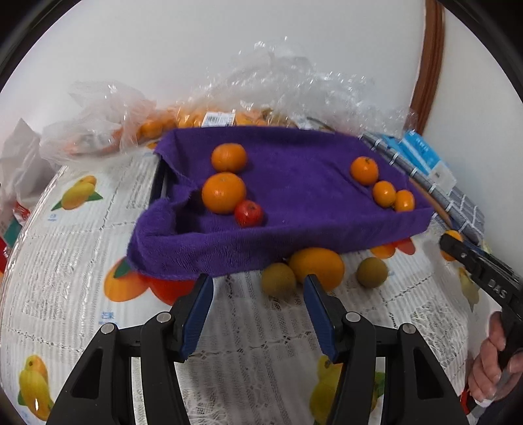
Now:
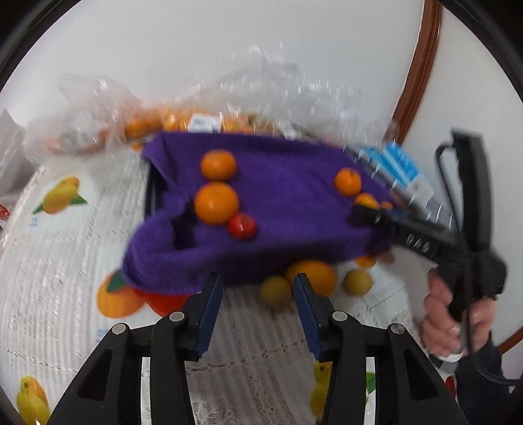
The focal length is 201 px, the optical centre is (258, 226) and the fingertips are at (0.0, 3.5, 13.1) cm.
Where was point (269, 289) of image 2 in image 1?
[272, 277]
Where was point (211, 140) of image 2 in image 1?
[222, 133]
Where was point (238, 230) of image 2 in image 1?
[243, 216]
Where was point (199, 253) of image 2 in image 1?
[202, 239]
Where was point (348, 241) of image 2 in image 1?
[362, 229]
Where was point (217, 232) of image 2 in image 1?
[223, 219]
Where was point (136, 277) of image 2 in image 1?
[140, 263]
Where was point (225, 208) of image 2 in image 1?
[231, 195]
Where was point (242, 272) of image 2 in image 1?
[246, 258]
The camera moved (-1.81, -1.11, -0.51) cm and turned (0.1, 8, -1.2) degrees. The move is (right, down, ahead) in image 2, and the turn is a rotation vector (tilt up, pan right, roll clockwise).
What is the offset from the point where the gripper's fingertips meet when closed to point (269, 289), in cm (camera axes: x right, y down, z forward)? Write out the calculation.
Same point in image 1: (272, 277)
Lens distortion: small
Without the rotation = (272, 277) rotated by (-0.1, -8, 1.2) degrees = (243, 277)
Shift in x = 243 - 269 = -26 px
Pixels from centre = 243 - 258 = -15 px
Depth = (focal length * move right - pixels from centre * move ahead) / shift = (201 * (-1.81) - (-15) * (-0.51)) / (-26) = (-363.81 - 7.65) / (-26) = -371.46 / (-26) = 14.3 cm
Right of the camera = (x - centre x) * depth / focal length = (269 - 258) * 14.3 / 201 = 0.8 cm
Down from the camera = (y - centre y) * depth / focal length = (289 - 226) * 14.3 / 201 = 4.5 cm
Offset = (right, down, depth) - fingertips = (0.8, 4.5, 14.3) - (0.0, 3.5, 13.1) = (0.8, 1.0, 1.2) cm
Between the fingers? maybe
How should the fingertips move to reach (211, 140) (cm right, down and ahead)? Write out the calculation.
Same point in image 1: (222, 133)
Lens distortion: too large to triangulate
Depth ~ 25.8 cm
Right of the camera ~ -6.6 cm
Down from the camera ~ -12.1 cm
Offset = (right, down, depth) - fingertips = (-6.6, -12.1, 25.8) - (0.0, 3.5, 13.1) = (-6.6, -15.6, 12.7) cm
Between the fingers? no
